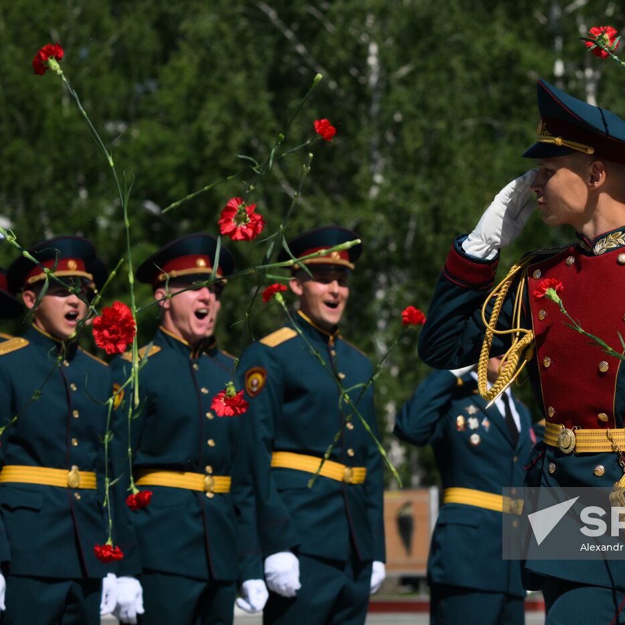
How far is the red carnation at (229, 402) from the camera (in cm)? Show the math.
Edges: (210, 404), (248, 404)
Actual size ≈ 14.4 cm
Size in pixels = 248 − 210 = 38 px
Focal length ≈ 3010 px
Depth = focal length × actual size ÷ size in pixels = 3010 × 14.4 ÷ 38 = 1140.6 cm
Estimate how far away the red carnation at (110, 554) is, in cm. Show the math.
Edges: (93, 552), (123, 552)
Actual size ≈ 11.9 cm
Size in pixels = 123 − 93 = 30 px
Depth = focal length × actual size ÷ size in pixels = 3010 × 11.9 ÷ 30 = 1194.0 cm
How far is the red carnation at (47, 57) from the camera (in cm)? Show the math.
Edges: (33, 69), (61, 46)
Actual size ≈ 13.5 cm
Size in pixels = √((61 − 33)² + (69 − 46)²) = 36 px
Depth = focal length × actual size ÷ size in pixels = 3010 × 13.5 ÷ 36 = 1128.8 cm
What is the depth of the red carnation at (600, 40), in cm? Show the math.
Edges: (585, 41), (619, 41)
Actual size ≈ 11.7 cm
Size in pixels = 619 − 585 = 34 px
Depth = focal length × actual size ÷ size in pixels = 3010 × 11.7 ÷ 34 = 1035.8 cm
